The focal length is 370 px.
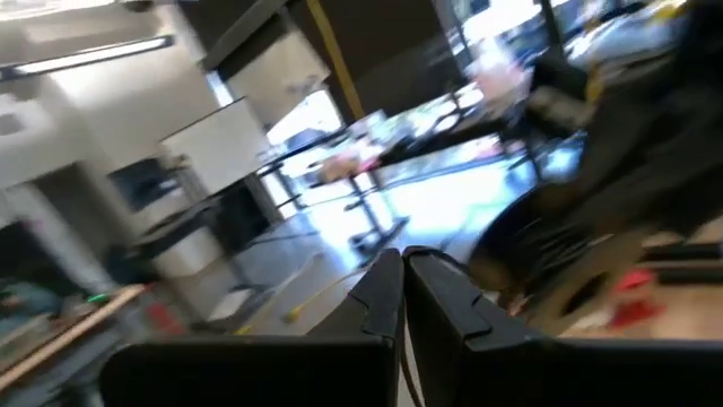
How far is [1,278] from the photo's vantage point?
8.257 ft

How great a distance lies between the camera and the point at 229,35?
413.2cm

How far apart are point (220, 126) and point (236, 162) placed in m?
0.434

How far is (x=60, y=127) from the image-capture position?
3.277 m

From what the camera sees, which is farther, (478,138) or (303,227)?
(303,227)

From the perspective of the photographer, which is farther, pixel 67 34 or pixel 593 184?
pixel 67 34

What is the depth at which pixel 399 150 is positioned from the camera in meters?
2.162

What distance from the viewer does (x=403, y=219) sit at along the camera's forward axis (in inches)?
136.72

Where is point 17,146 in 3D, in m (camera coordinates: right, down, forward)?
(-2.926, -0.511, 3.047)

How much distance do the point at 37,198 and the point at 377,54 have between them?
3204 millimetres

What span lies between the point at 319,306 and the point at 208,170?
2218 millimetres

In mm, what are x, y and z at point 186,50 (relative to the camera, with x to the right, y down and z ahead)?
(-2020, -1781, 4117)

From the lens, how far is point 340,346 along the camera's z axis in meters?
0.036

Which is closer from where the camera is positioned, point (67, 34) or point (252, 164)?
point (67, 34)

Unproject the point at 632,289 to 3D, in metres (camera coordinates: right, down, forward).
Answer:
(0.364, 0.113, 0.492)

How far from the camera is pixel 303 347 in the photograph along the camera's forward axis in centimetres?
3.6

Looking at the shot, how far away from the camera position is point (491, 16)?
2956 mm

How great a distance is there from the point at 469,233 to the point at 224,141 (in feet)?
9.578

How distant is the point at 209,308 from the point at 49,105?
7.572 feet

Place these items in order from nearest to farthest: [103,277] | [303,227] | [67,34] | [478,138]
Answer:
[478,138], [103,277], [67,34], [303,227]

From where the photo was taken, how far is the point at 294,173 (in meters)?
4.634

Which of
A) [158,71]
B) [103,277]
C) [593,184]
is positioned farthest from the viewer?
[158,71]

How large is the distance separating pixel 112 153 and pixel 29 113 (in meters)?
0.659
